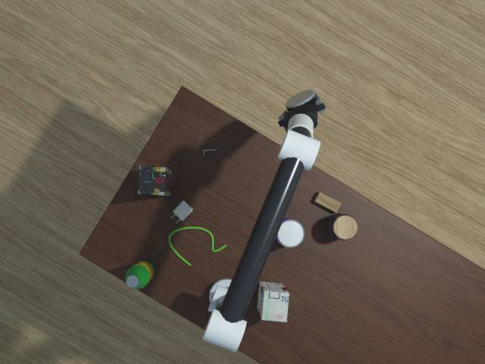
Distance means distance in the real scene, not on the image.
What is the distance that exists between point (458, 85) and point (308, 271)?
47.30 inches

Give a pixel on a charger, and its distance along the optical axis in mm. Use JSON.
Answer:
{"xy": [182, 211], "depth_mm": 1915}

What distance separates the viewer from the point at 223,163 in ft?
6.361

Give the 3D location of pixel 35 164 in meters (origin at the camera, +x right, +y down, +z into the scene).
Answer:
(-0.785, -0.065, 2.666)

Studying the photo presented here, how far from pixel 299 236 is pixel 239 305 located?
38.9 centimetres

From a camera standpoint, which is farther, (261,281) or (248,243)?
(261,281)

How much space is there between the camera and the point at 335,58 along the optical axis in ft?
8.902

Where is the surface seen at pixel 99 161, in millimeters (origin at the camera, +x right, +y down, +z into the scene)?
(-545, -79, 2674)

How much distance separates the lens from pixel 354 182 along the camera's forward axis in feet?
8.868

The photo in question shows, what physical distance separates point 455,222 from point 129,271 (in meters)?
1.457

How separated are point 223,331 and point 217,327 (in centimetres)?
1.4

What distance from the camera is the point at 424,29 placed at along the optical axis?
2.728m

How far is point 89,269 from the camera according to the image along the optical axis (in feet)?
8.733

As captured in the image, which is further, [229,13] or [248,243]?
[229,13]

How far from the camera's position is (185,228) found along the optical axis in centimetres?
192.6

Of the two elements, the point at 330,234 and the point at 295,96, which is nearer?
the point at 295,96

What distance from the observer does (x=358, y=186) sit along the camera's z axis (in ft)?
8.869

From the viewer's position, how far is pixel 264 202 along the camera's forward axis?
5.042 feet
